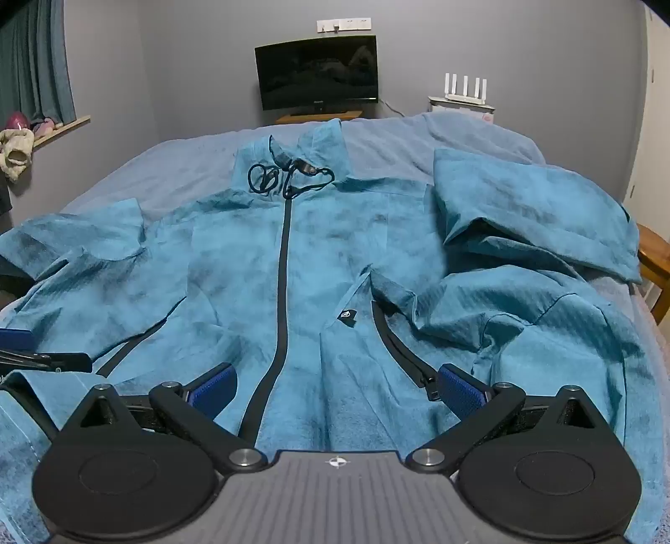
Can you see the large teal zip jacket? Return JSON. -> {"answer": true}
Find a dark monitor. Give the pixel, then the depth in feet. Return JSON. -> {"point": [318, 73], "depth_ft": 5.6}
What's the distance between pixel (330, 262) and pixel (296, 48) (feet)? Return JSON. -> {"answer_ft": 6.3}
